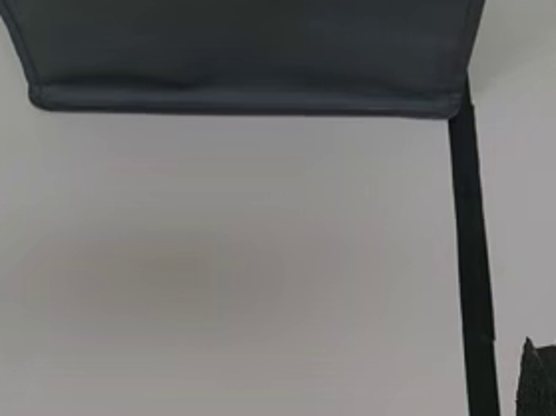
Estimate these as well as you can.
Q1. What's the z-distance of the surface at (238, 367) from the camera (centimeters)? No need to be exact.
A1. 45

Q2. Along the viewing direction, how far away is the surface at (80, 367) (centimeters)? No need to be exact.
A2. 45

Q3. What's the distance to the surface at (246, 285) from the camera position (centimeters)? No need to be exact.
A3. 48

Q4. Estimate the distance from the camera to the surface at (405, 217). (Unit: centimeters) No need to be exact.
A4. 51

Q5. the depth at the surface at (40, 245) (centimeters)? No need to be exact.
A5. 50

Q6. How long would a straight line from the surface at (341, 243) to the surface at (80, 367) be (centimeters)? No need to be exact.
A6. 18

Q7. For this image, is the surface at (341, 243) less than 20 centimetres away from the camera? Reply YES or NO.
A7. NO

